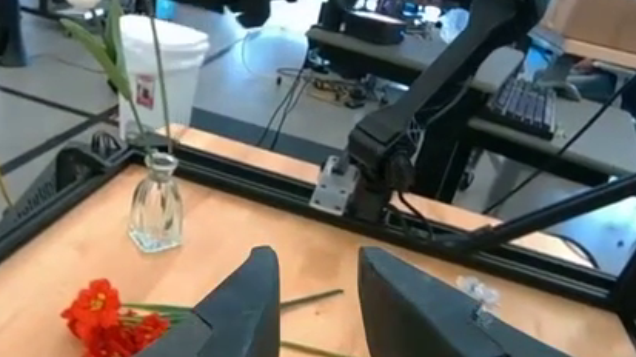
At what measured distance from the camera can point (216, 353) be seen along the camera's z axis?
0.06 metres

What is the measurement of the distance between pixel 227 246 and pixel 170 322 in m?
0.18

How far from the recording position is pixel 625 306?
70.2 cm

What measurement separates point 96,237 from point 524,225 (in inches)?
21.70

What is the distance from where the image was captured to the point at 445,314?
0.242ft

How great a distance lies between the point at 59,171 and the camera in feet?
2.24

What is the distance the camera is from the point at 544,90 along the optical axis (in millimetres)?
1407

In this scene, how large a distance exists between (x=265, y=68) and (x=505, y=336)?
14.042 ft

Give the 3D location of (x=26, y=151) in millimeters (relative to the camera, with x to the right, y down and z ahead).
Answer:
(-1404, -131, 2281)

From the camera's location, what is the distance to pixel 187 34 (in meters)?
2.38

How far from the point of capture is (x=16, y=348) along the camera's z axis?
0.41 meters

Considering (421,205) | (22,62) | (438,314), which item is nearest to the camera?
(438,314)

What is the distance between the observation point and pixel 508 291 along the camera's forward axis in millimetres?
690

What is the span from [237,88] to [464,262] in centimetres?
312.8

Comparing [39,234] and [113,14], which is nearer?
[113,14]

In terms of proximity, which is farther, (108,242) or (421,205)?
(421,205)

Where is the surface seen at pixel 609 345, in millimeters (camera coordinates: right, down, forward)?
(358, 207, 644)

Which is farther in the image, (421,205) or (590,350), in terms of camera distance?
(421,205)

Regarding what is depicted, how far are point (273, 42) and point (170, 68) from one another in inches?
111.87

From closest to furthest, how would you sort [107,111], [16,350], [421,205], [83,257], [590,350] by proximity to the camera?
1. [16,350]
2. [83,257]
3. [590,350]
4. [421,205]
5. [107,111]

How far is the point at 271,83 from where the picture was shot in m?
3.93

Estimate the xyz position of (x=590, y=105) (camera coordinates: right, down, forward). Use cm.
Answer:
(76.3, -20.5, 148.1)

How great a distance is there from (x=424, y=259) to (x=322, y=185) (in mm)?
189
